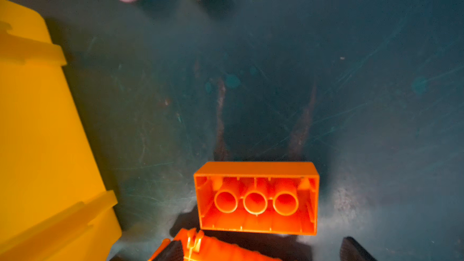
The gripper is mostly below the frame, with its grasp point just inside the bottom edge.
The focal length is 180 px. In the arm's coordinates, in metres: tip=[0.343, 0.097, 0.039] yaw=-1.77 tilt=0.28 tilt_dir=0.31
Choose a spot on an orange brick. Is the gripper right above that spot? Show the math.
Orange brick: at (257, 198)
Spot straight below the gripper: (258, 218)
Error right in the picture: about 0.001 m
Error up in the picture: about 0.024 m
Picture right, in the arm's axes = (cos(yaw), sin(yaw)) = (cos(-1.77), sin(-1.77)) = (-0.198, -0.980)
Picture up, in the arm's axes = (-sin(yaw), cos(yaw)) = (0.980, -0.198)
Move = error right * picture right + error up * picture up = 0.001 * (-0.198, -0.980) + 0.024 * (0.980, -0.198) = (0.023, -0.006) m
Goal = tip + move = (0.343, 0.097) + (0.023, -0.006) = (0.366, 0.091) m
Distance to move = sqrt(0.023^2 + (-0.006)^2) = 0.024 m
Lined up (within 0.02 m)? 0.024 >= 0.02, so no
